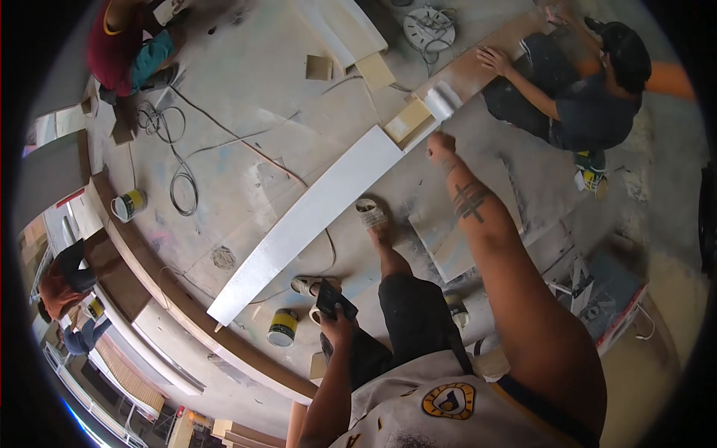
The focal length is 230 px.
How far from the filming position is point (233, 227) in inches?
42.16

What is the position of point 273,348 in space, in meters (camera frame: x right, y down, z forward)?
(-0.712, 0.957, 1.426)

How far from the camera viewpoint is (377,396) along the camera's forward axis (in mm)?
410

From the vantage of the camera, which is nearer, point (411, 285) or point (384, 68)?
point (411, 285)

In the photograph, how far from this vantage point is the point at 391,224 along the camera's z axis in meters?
1.098

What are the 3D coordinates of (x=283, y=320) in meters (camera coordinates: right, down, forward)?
(-0.481, 0.566, 1.159)

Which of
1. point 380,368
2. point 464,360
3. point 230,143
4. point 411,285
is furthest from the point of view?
point 230,143

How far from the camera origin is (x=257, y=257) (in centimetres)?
89.7

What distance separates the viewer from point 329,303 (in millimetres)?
588

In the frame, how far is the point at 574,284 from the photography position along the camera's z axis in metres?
1.118

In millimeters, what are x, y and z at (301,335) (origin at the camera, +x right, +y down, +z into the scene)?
(-460, 798, 1408)

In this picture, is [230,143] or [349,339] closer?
[349,339]

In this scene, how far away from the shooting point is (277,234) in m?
0.865

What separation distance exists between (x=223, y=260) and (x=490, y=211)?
131.6cm

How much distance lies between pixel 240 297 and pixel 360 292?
0.643m

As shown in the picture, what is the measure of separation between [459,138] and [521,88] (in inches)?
15.76

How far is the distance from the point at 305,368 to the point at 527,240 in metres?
1.818

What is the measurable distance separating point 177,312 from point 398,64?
1.944 meters

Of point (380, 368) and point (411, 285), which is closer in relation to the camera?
point (380, 368)

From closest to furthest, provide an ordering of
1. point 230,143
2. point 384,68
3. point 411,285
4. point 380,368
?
1. point 380,368
2. point 411,285
3. point 384,68
4. point 230,143

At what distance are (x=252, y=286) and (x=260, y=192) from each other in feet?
1.467

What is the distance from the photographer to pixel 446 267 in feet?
4.008

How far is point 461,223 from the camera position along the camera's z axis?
15.52 inches
